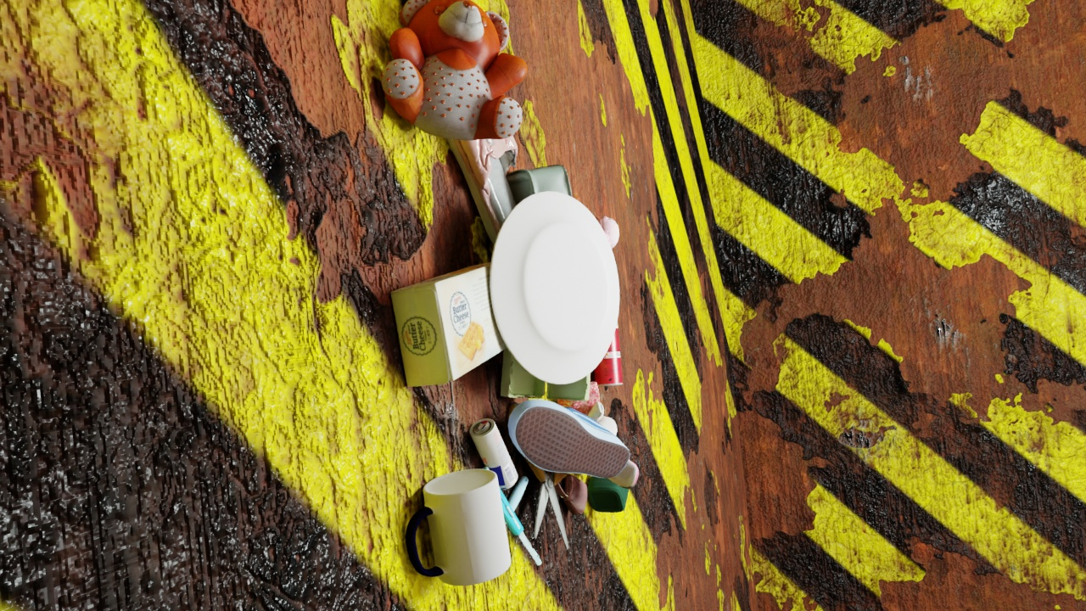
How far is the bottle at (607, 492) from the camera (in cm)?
133.9
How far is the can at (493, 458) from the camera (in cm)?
95.3
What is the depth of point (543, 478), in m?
1.079
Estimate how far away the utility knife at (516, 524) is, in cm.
96.8
